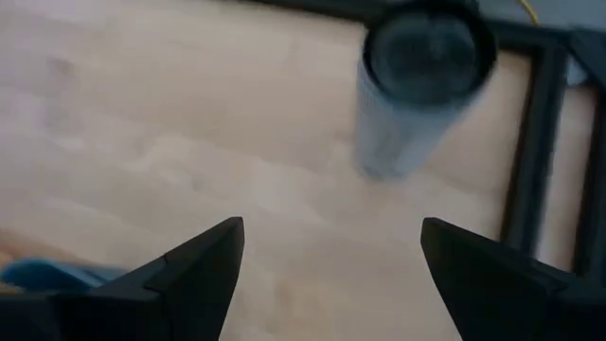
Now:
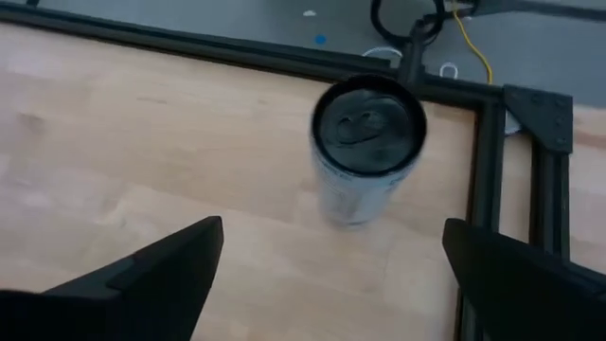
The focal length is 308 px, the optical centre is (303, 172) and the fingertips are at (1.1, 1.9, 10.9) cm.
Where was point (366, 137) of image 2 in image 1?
[425, 66]
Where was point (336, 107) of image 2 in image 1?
[391, 32]
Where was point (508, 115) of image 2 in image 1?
[573, 60]
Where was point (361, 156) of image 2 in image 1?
[417, 87]
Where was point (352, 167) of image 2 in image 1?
[408, 97]
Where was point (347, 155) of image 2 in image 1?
[401, 85]
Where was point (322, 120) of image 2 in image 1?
[375, 47]
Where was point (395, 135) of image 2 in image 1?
[457, 64]
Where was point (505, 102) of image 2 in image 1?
[570, 46]
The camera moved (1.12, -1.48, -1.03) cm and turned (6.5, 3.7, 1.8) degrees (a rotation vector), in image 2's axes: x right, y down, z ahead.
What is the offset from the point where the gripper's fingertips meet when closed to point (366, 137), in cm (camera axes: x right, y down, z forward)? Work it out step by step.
Match in image 1: (425, 66)
Lens distortion: small
Corrected for the turn = (425, 66) rotated by (-6.5, -3.7, -1.8) degrees = (396, 102)
Parallax in y = 102 − 137 = -35 px
Pixels from centre = 102 − 172 = -70 px
Depth = (focal length × move down − pixels from centre × move ahead) ÷ parallax = (308 × (-1.48) − (-70) × (-1.03)) ÷ (-35) = (-455.84 − 72.1) ÷ (-35) = -527.94 ÷ (-35) = 15.1 cm
Right of the camera = (x − centre x) × depth ÷ focal length = (366 − 303) × 15.1 ÷ 308 = 3.1 cm
Down from the camera = (y − centre y) × depth ÷ focal length = (137 − 172) × 15.1 ÷ 308 = -1.7 cm
From the fingertips = (right, down, depth) − fingertips = (3.1, -1.7, 15.1) − (1.1, 1.9, 10.9) = (2.0, -3.6, 4.2) cm
Between the fingers? no
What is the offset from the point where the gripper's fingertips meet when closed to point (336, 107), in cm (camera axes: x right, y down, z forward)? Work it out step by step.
Match in image 1: (391, 32)
Lens distortion: small
Corrected for the turn = (391, 32) rotated by (-6.5, -3.7, -1.8) degrees = (363, 72)
Parallax in y = 72 − 107 = -35 px
Pixels from centre = 72 − 172 = -100 px
Depth = (focal length × move down − pixels from centre × move ahead) ÷ parallax = (308 × (-1.48) − (-100) × (-1.03)) ÷ (-35) = (-455.84 − 103) ÷ (-35) = -558.84 ÷ (-35) = 16.0 cm
Right of the camera = (x − centre x) × depth ÷ focal length = (336 − 303) × 16.0 ÷ 308 = 1.7 cm
Down from the camera = (y − centre y) × depth ÷ focal length = (107 − 172) × 16.0 ÷ 308 = -3.4 cm
From the fingertips = (right, down, depth) − fingertips = (1.7, -3.4, 16.0) − (1.1, 1.9, 10.9) = (0.6, -5.3, 5.1) cm
Between the fingers? no
